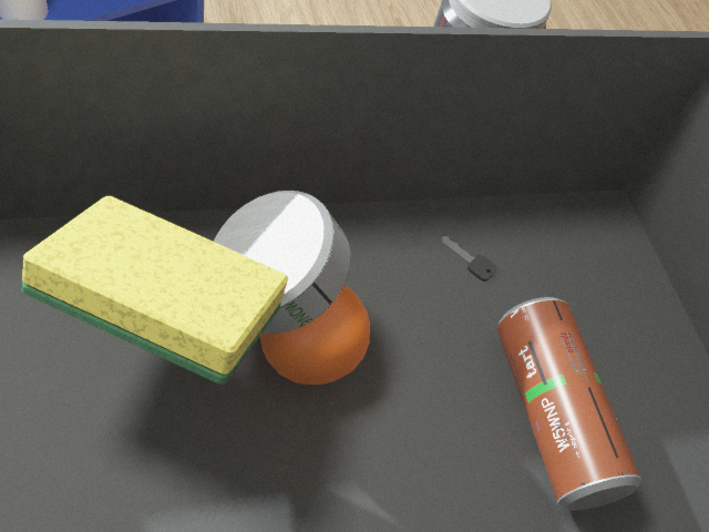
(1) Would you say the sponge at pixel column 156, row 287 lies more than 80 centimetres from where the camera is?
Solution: No.
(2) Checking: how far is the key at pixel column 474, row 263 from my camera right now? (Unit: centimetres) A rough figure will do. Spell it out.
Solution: Fifty-nine centimetres.
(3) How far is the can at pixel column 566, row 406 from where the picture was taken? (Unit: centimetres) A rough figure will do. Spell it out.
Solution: Forty-eight centimetres.
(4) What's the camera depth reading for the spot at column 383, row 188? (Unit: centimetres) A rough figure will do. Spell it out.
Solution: Sixty centimetres.
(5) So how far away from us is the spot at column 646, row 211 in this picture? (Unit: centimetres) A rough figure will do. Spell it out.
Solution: Sixty-five centimetres.
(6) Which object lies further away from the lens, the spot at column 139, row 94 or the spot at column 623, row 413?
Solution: The spot at column 623, row 413.
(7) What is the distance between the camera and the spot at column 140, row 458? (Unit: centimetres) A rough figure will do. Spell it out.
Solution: Forty-six centimetres.
